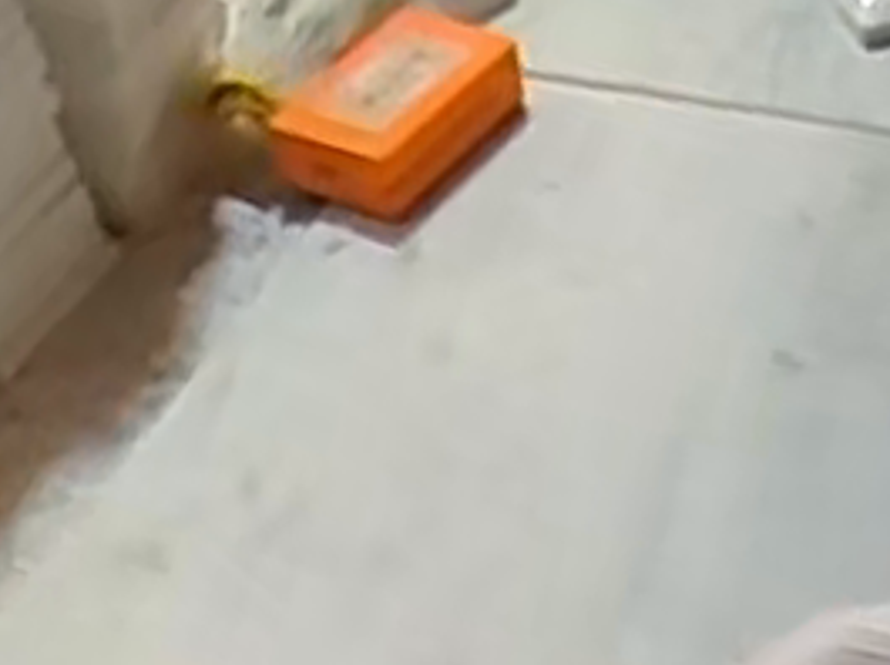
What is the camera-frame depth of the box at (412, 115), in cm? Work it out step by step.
Edge pixels: (298, 194), (508, 36)
Real size across the line of sight ~ 10.5 cm
Size in pixels = sqrt((508 - 298)**2 + (194 - 36)**2) = 263 px
Focal length ~ 2130 px
Distance = focal length * real size / size in pixels = 2130 * 10.5 / 263 = 85.0 cm
